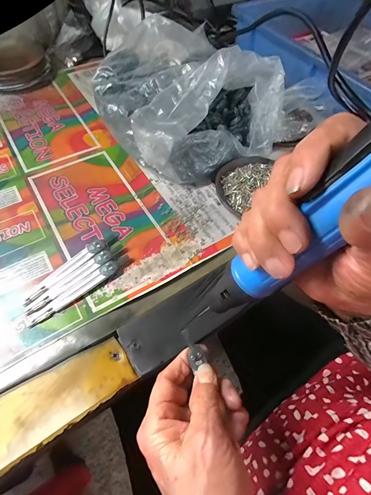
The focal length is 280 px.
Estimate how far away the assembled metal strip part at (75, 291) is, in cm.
28.1
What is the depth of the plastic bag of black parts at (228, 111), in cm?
41.7
